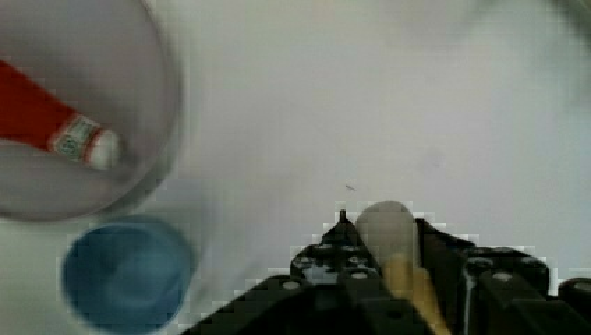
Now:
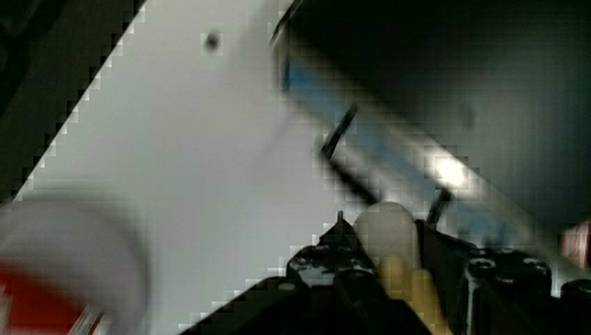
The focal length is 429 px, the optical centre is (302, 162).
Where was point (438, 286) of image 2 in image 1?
on the gripper
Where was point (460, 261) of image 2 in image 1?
on the gripper
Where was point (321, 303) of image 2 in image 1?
on the gripper
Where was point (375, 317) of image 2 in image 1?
on the gripper
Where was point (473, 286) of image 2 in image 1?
on the gripper
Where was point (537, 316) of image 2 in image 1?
on the gripper
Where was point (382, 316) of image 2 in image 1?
on the gripper
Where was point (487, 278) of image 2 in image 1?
on the gripper
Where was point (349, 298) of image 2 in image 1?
on the gripper
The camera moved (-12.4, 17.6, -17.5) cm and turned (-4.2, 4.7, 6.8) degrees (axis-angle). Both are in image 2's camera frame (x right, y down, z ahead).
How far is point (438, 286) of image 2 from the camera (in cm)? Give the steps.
Same point in image 1: it moves with the camera, so can't triangulate
Estimated depth ≈ 14.0 cm
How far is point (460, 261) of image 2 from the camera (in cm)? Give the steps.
Same point in image 1: it moves with the camera, so can't triangulate
Estimated depth ≈ 13.1 cm
